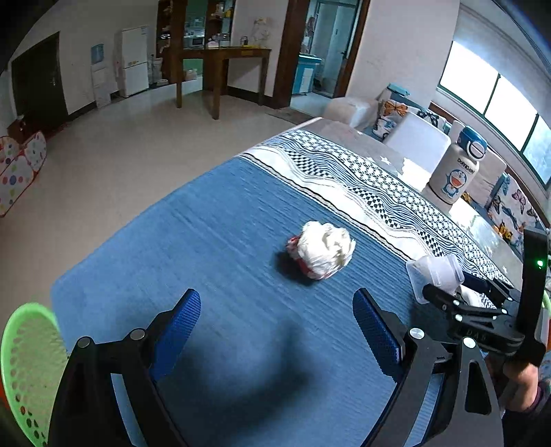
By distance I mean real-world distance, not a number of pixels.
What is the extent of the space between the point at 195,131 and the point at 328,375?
80.57 inches

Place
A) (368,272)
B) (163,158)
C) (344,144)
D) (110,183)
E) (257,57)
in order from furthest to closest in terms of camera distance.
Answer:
(257,57) → (163,158) → (110,183) → (344,144) → (368,272)

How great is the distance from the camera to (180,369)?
0.428 feet

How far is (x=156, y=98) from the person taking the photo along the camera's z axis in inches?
93.32

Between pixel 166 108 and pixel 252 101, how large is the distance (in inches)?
44.44

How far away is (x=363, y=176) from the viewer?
0.322m

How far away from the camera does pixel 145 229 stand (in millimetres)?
203

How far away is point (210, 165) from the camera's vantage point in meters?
1.396

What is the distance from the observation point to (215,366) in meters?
0.138

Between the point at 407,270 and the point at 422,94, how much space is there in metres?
1.950

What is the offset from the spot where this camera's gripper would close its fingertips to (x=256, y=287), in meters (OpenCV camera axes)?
(-0.016, 0.013, 0.056)

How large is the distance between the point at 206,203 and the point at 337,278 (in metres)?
0.167

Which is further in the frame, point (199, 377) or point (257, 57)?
point (257, 57)

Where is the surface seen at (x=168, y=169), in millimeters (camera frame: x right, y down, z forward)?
(-758, -465, 1328)

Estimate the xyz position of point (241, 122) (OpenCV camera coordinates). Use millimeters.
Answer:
(-335, -1122, 1898)

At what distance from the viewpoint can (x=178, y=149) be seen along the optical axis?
1.491 meters

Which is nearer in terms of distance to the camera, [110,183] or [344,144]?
[344,144]

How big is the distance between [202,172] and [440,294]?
4.703ft

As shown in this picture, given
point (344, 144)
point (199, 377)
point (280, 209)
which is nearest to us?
point (199, 377)

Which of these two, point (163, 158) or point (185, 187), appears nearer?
point (185, 187)

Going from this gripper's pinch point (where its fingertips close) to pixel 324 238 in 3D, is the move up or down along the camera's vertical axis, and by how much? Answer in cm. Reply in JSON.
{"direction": "up", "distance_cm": 3.2}

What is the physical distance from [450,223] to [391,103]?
4.967ft

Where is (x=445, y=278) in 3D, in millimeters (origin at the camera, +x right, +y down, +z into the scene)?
(201, 52, 187)

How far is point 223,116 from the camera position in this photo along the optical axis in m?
1.969

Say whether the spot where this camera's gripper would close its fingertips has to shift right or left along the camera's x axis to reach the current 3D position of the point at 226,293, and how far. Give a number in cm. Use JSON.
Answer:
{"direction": "left", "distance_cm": 4.2}

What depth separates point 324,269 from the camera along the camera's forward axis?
0.166m

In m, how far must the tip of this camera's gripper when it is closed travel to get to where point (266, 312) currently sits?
0.054
